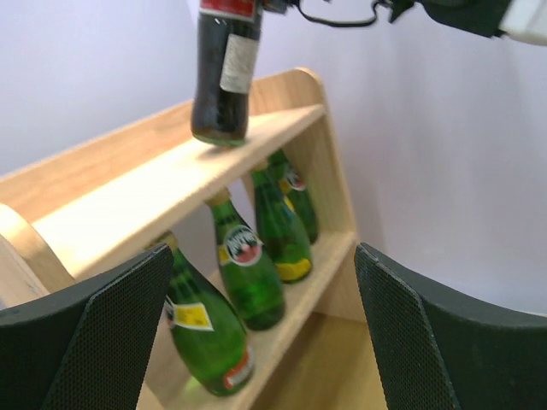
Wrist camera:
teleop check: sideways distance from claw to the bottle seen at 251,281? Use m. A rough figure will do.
left by 0.02 meters
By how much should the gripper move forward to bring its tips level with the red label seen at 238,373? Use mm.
6 millimeters
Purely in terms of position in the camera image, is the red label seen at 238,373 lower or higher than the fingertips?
lower
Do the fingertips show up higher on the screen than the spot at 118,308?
yes
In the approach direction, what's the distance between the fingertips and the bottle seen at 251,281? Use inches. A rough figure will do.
4 inches
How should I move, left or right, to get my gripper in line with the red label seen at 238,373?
left
